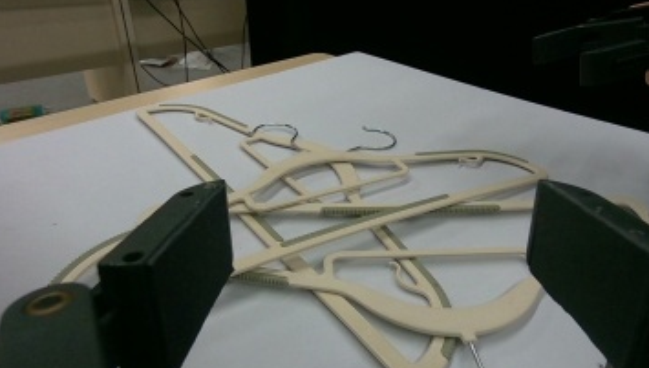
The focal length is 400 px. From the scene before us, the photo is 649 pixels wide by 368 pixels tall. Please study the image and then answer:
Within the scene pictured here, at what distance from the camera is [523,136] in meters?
0.465

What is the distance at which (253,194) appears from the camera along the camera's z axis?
340 mm

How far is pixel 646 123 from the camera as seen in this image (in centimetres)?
81.3

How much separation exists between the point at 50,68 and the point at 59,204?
4.927 feet

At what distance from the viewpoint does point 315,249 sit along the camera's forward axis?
289 millimetres

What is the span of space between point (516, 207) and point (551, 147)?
0.499ft

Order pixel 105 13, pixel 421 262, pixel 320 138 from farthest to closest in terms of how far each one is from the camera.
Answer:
pixel 105 13, pixel 320 138, pixel 421 262

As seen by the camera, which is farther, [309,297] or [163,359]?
[309,297]

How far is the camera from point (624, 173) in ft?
1.313

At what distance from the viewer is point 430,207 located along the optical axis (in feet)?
1.082

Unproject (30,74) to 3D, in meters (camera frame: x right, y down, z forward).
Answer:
(-1.062, -0.398, 1.486)

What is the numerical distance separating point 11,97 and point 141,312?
2.468m

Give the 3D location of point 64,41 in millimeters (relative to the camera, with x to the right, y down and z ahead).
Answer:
(-948, -523, 1492)

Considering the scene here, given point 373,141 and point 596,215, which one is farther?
point 373,141

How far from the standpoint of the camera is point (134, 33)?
1.609 m

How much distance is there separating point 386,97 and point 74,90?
212.8 centimetres

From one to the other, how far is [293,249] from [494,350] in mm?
141

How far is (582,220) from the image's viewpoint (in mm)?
80

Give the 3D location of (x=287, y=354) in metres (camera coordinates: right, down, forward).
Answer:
(-0.020, 0.092, 0.219)

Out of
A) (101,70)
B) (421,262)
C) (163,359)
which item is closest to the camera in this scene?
(163,359)

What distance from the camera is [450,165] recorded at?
0.404 m

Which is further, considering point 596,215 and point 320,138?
point 320,138

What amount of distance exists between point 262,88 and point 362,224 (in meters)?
0.323
